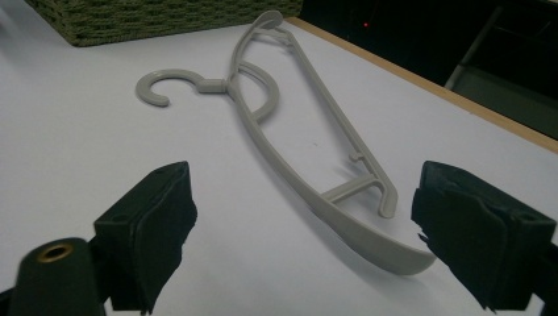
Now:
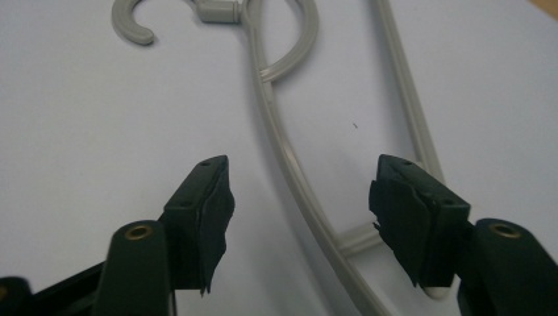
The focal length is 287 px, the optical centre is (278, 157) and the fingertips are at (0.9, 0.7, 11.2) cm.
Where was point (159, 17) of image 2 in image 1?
[170, 91]
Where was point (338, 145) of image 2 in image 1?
[308, 154]
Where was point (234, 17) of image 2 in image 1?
[223, 89]
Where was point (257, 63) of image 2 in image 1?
[245, 109]
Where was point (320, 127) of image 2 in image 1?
[293, 145]
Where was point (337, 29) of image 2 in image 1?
[291, 94]
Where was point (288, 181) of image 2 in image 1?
[281, 174]
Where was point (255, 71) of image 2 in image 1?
[244, 114]
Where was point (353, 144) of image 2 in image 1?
[317, 153]
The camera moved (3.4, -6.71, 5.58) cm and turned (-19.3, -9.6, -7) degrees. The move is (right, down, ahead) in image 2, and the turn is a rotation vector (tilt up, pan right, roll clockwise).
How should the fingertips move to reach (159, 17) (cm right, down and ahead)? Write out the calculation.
Match in image 1: (170, 91)
Lens distortion: small
Corrected for the turn = (170, 91) rotated by (19.3, 9.6, 7) degrees = (226, -29)
Disparity in x = 226 - 159 = 67 px
Pixels from centre = 226 - 278 = -52 px
Depth = (focal length * move right - pixels from centre * move ahead) / disparity = (287 * 3.4 - (-52) * 5.58) / 67 = (975.8 - (-290.16)) / 67 = 1265.96 / 67 = 18.9 cm
Right of the camera = (x - centre x) * depth / focal length = (159 - 278) * 18.9 / 287 = -7.8 cm
Down from the camera = (y - centre y) * depth / focal length = (17 - 157) * 18.9 / 287 = -9.2 cm
From the fingertips = (right, down, depth) - fingertips = (-7.8, -9.2, 18.9) - (0.9, 0.7, 11.2) = (-8.7, -9.9, 7.7) cm
Between the fingers? no
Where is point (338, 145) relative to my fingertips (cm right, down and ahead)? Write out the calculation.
Match in image 1: (308, 154)
Lens distortion: small
Corrected for the turn = (308, 154) rotated by (19.3, 9.6, 7) degrees = (368, 59)
Disparity in y = 59 - 145 = -86 px
Pixels from centre = 59 - 157 = -98 px
Depth = (focal length * move down - pixels from centre * move ahead) / disparity = (287 * (-6.71) - (-98) * 5.58) / (-86) = (-1925.77 - (-546.84)) / (-86) = -1378.93 / (-86) = 16.0 cm
Right of the camera = (x - centre x) * depth / focal length = (338 - 278) * 16.0 / 287 = 3.3 cm
Down from the camera = (y - centre y) * depth / focal length = (145 - 157) * 16.0 / 287 = -0.7 cm
From the fingertips = (right, down, depth) - fingertips = (3.3, -0.7, 16.0) - (0.9, 0.7, 11.2) = (2.4, -1.4, 4.8) cm
Between the fingers? no
